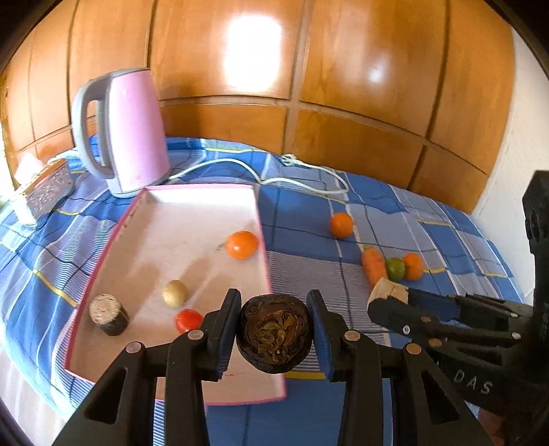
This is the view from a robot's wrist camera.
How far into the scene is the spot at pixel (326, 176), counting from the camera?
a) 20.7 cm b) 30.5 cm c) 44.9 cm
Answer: c
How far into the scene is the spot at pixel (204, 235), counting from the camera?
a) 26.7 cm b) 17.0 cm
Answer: a
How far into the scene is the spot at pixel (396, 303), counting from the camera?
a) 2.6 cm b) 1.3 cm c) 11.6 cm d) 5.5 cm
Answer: c
